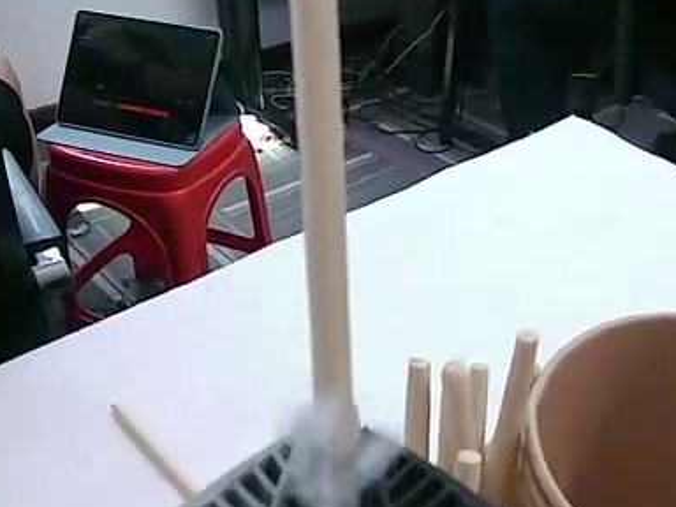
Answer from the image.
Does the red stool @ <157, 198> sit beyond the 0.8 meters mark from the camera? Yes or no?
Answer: Yes.
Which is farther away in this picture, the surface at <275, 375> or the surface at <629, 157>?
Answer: The surface at <629, 157>.
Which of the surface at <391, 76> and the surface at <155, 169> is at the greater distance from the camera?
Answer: The surface at <391, 76>.
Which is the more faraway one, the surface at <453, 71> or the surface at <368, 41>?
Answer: The surface at <368, 41>.
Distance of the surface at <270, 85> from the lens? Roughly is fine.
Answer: 2.7 meters.
